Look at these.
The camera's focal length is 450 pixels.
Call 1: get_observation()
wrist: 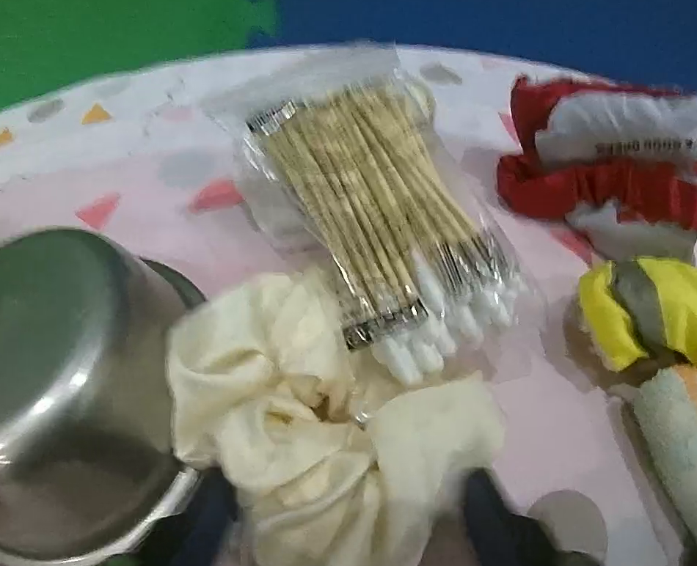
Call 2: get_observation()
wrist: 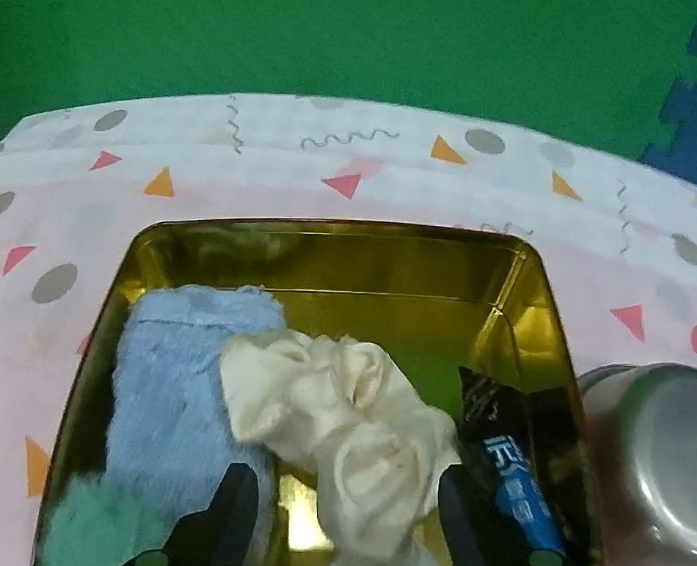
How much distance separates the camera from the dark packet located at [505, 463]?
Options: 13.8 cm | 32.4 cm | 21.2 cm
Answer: 13.8 cm
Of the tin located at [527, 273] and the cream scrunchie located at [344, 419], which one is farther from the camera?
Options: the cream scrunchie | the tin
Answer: the tin
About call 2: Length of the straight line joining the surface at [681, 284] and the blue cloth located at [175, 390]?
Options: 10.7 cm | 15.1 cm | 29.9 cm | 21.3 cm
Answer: 29.9 cm
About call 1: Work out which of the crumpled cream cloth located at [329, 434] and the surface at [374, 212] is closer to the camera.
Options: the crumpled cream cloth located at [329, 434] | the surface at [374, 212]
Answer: the crumpled cream cloth located at [329, 434]
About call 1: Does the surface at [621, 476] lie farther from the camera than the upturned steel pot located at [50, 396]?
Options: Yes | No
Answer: Yes
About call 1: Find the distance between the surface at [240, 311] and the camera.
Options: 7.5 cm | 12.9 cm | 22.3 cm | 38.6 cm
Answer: 12.9 cm
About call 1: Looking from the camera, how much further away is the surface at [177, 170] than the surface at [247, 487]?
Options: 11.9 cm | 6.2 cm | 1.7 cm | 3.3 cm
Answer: 11.9 cm
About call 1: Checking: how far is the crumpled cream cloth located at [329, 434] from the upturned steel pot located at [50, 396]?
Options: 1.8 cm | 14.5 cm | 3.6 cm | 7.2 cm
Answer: 7.2 cm
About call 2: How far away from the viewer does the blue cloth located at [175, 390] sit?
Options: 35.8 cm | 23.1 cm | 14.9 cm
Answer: 14.9 cm
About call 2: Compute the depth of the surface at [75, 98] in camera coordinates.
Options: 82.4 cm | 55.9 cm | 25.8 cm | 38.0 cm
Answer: 38.0 cm
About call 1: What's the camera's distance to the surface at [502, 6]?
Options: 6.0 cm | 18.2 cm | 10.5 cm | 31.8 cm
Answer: 31.8 cm
